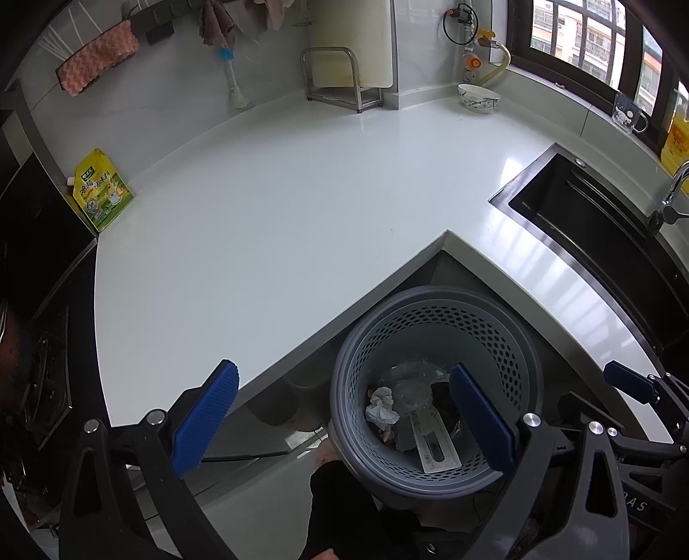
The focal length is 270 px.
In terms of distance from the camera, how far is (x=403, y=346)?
445mm

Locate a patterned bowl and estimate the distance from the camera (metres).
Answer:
[478, 98], 0.456 metres

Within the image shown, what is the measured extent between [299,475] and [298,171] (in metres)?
0.981

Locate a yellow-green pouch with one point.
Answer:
[103,191]

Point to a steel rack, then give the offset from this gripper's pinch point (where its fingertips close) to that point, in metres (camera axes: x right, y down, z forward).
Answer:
(339, 82), offset (-0.011, -0.522, 0.352)

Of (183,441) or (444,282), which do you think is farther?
(444,282)

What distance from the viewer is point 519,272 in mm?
254

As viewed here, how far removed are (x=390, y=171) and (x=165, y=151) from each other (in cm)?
53.7

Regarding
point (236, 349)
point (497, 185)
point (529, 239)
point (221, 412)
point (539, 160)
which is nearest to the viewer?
point (221, 412)

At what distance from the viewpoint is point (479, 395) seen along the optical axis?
0.267ft

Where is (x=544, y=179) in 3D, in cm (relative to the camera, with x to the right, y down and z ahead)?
(43.7, -23.9, 41.6)

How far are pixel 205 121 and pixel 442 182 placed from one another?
0.566 m

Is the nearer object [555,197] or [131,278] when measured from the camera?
[131,278]

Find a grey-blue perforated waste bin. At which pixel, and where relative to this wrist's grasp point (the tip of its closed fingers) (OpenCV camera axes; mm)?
(430, 297), offset (113, -24, 202)

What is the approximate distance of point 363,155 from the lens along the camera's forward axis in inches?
15.70

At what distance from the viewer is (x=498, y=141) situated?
16.45 inches

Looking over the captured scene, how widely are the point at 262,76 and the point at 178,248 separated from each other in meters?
0.507

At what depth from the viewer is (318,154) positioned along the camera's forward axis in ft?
1.363

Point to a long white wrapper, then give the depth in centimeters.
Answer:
(435, 446), 33.0 centimeters

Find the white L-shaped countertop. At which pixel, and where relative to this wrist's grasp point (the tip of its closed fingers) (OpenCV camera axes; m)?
(280, 215), offset (-0.086, -0.133, 0.205)

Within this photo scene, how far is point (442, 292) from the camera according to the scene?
0.325m

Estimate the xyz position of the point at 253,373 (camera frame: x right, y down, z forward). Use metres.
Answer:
(-0.084, 0.079, 0.226)

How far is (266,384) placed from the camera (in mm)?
245
